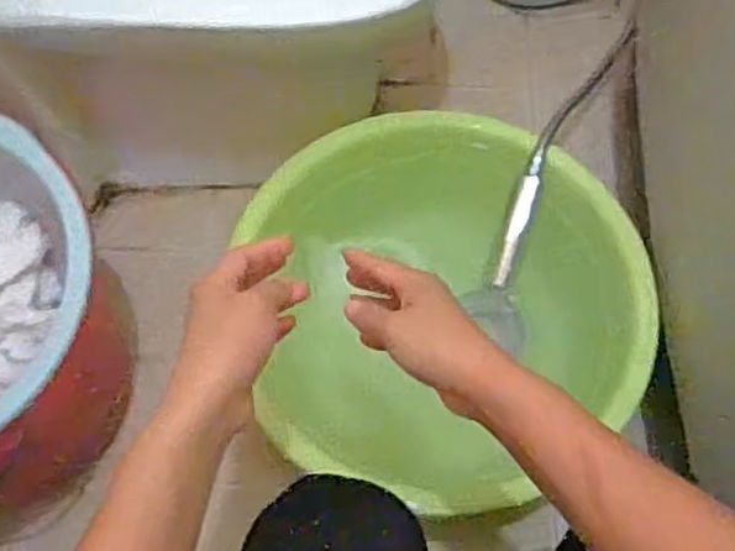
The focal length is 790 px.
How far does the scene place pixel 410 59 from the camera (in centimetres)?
120.6

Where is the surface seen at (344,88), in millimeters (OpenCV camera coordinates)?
(-33, -263, 1114)

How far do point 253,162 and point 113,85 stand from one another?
21.0 cm

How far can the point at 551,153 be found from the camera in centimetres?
92.1

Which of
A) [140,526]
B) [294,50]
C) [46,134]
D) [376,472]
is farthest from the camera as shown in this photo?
[294,50]

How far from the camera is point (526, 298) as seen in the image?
2.924 ft

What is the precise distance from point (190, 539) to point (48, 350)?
0.300m

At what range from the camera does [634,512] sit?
15.72 inches

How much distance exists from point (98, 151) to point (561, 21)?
2.455ft

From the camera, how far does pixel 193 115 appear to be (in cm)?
104.7

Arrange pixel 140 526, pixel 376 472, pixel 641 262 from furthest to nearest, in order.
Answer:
pixel 641 262, pixel 376 472, pixel 140 526

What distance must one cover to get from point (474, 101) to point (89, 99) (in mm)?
616

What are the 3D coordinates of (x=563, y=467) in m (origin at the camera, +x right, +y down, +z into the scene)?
(0.105, 0.103, 0.421)

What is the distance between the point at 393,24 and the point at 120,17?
1.616ft

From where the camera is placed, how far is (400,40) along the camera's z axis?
3.883ft

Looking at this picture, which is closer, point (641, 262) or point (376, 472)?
point (376, 472)

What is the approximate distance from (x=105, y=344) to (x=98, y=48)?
367 mm

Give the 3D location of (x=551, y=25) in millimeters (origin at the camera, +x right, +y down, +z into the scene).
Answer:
(298, -405, 1272)

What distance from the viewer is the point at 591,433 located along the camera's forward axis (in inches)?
16.58

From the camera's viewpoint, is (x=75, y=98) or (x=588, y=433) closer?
(x=588, y=433)

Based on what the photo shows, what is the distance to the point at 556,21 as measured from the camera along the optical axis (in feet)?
4.166

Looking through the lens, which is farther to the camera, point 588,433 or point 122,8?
point 122,8

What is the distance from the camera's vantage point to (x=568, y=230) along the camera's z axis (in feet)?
2.959
